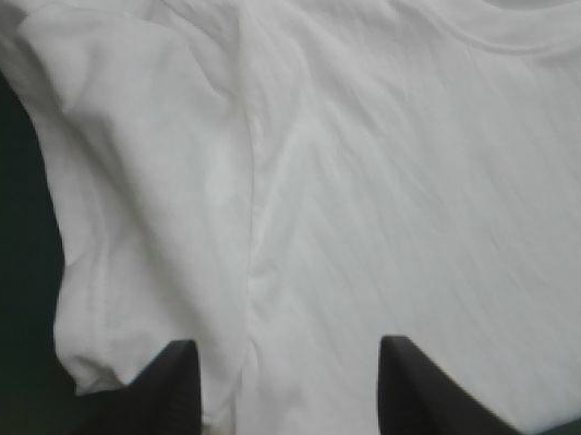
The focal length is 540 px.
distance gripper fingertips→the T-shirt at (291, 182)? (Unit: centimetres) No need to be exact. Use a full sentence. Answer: From the fingertips, the distance to the T-shirt comes to 15cm.
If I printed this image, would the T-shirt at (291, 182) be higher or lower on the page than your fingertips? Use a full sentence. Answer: In the image, the T-shirt at (291, 182) appears higher than the fingertips.
